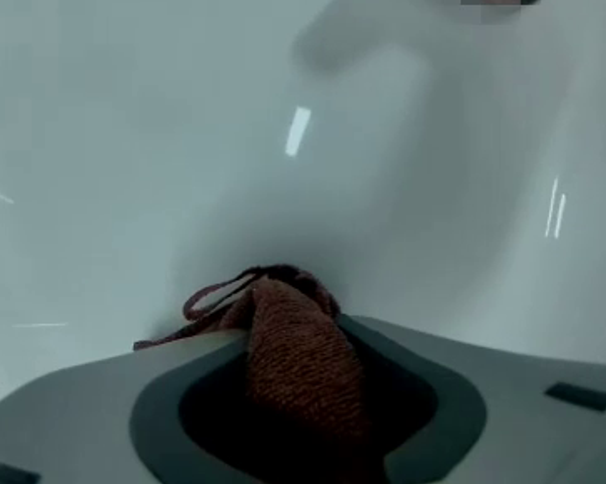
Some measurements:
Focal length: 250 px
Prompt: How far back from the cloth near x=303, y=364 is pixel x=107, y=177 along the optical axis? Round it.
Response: approx. 2 inches

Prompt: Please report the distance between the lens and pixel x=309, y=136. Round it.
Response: approx. 6 inches

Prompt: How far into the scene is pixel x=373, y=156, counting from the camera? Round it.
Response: approx. 6 inches

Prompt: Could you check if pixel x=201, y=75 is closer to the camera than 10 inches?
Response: yes

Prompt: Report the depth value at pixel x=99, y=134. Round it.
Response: approx. 5 inches

